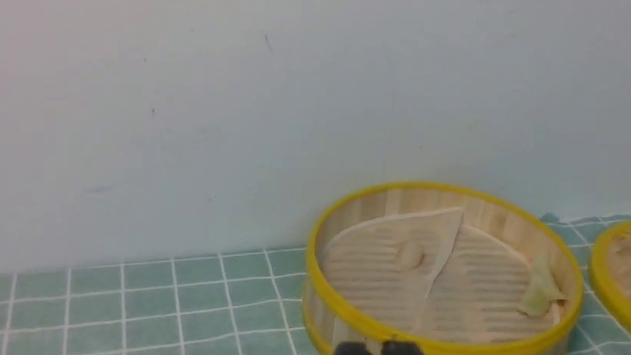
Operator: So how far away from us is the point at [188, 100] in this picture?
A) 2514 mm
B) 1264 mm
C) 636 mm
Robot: C)
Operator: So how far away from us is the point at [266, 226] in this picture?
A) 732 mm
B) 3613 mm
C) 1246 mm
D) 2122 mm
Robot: A)
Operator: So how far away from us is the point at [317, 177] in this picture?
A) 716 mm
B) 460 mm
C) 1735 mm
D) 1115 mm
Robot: A)
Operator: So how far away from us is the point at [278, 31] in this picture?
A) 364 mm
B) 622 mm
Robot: B)
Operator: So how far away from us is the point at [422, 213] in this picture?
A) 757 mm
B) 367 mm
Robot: A)
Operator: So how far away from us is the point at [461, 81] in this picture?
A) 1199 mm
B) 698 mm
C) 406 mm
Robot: B)
